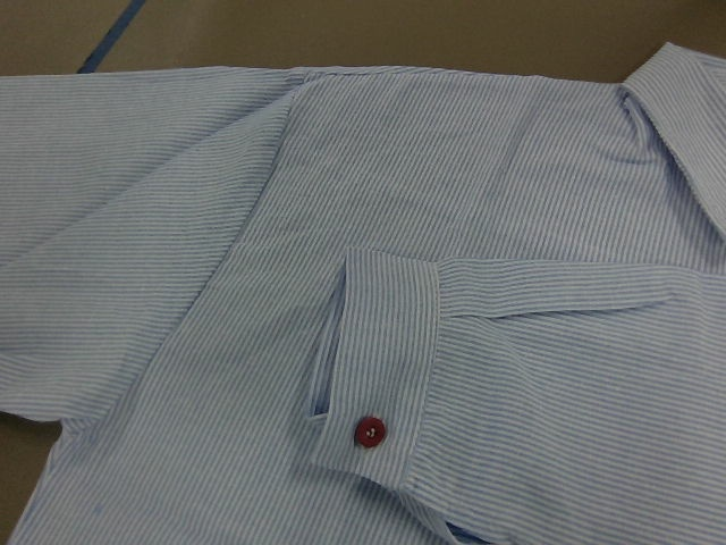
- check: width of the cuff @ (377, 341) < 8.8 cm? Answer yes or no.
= yes
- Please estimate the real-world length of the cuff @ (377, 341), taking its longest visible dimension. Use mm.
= 99
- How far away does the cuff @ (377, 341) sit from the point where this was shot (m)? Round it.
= 0.24
